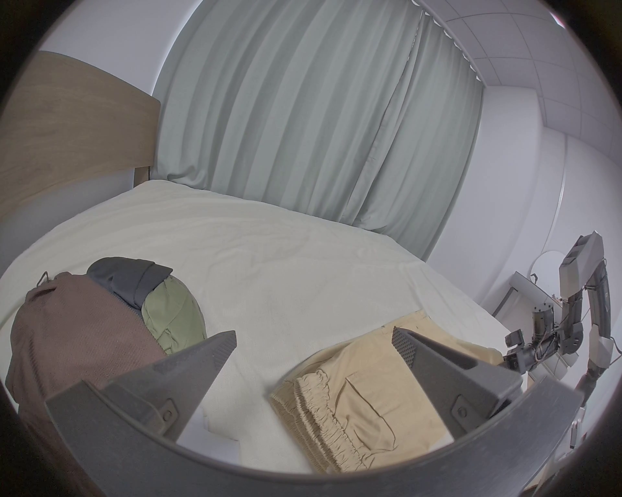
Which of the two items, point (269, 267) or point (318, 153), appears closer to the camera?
point (269, 267)

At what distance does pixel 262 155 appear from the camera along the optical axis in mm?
935

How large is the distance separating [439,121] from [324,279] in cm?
184.4

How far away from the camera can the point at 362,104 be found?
92.9cm

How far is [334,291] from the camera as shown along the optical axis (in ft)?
1.391

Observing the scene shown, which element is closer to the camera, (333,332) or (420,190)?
(333,332)

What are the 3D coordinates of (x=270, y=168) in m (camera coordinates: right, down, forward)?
(-0.258, -0.522, 1.008)

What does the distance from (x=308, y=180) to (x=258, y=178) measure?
1.133 feet

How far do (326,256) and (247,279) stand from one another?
0.333 metres

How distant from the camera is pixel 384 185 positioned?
50.20 inches

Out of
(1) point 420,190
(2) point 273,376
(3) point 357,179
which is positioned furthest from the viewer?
(1) point 420,190

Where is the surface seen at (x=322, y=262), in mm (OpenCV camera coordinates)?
(38, 45, 555)

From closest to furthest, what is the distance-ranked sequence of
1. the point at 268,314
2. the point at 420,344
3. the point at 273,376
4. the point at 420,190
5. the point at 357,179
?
the point at 420,344, the point at 273,376, the point at 268,314, the point at 357,179, the point at 420,190

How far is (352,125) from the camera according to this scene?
0.997m

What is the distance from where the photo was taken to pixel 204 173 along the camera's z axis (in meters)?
0.875

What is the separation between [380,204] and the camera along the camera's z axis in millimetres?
1356

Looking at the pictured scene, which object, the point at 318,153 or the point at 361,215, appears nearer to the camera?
the point at 318,153

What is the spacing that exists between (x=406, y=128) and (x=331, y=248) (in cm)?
125.0

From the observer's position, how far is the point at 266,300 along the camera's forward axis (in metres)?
0.317

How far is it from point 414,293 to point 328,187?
3.065 feet

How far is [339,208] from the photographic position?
1.310m

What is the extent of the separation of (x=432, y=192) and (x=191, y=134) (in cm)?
206.2

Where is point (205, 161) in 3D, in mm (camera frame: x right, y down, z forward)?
(-642, -532, 845)
